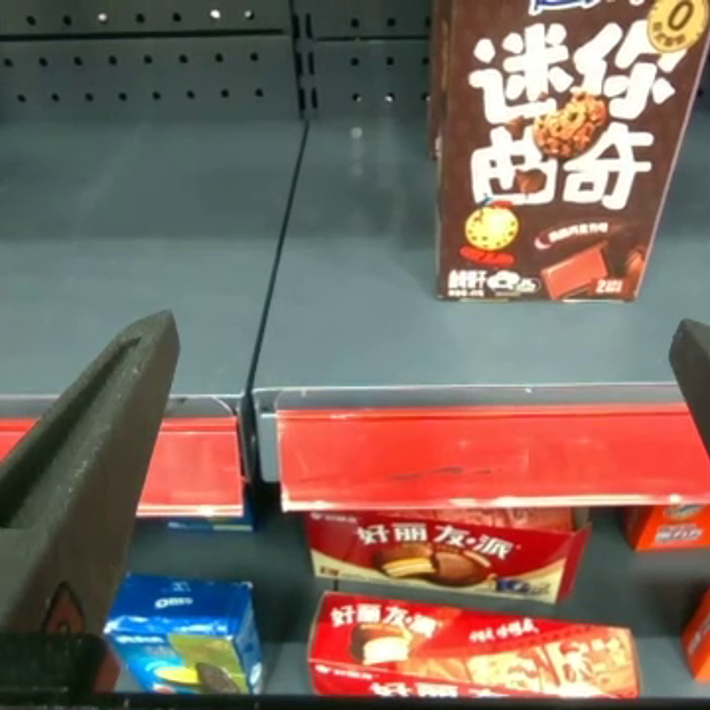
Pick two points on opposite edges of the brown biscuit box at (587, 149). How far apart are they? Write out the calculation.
Physical size: about 9.1 cm
Opposite edges: (442, 149), (677, 149)
Apparent size = 677 - 442 = 235 px
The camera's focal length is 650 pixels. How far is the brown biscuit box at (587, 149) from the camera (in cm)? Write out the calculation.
Depth = focal length * physical size / apparent size = 650 * 9.1 / 235 = 25.2 cm
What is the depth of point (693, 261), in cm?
32.0
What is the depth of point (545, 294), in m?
0.294
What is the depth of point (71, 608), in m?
0.079
